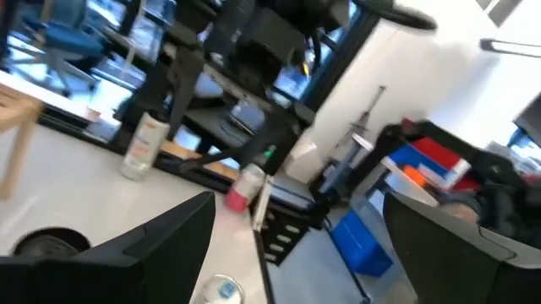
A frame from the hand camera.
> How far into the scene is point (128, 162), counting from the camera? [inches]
23.2in
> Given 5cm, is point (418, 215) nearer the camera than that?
no
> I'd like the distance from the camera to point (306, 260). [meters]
2.396m
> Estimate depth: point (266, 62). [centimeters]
28.5cm
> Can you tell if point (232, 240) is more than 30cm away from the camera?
yes
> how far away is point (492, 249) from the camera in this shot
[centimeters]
6.1cm
